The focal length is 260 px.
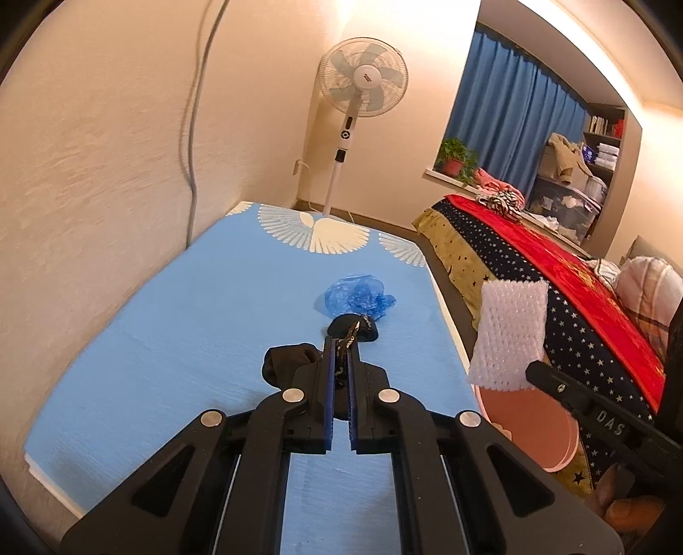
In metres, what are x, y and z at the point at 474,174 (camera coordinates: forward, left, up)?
(1.821, -1.081, 0.852)

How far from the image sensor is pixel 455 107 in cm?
177.8

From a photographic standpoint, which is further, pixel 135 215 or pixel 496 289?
pixel 135 215

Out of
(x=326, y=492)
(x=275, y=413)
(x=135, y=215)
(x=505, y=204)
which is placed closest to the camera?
(x=275, y=413)

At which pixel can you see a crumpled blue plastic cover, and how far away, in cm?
(357, 297), 37.8 cm

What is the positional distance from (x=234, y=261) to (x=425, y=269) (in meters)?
0.371

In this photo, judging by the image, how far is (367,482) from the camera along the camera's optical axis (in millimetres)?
176

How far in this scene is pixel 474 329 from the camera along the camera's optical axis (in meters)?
0.674

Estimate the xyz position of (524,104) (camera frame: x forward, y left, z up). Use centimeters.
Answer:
(161.4, -173.0, 165.7)

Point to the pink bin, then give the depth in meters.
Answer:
(529, 431), 0.356 meters

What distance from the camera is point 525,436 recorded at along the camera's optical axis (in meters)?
0.361

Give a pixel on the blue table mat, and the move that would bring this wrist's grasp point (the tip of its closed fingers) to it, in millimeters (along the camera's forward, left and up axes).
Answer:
[192, 299], offset (173, 194, 9)

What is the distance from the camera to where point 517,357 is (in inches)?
6.52

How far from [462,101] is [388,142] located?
43.72 inches

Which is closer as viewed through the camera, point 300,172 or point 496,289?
point 496,289

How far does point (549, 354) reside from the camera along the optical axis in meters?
0.391

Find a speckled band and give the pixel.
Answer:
(341, 361)

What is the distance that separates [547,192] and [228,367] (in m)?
2.779

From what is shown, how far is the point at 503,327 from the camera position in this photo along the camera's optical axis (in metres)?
0.177

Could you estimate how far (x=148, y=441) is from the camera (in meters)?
0.144

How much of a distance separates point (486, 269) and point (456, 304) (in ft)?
0.568
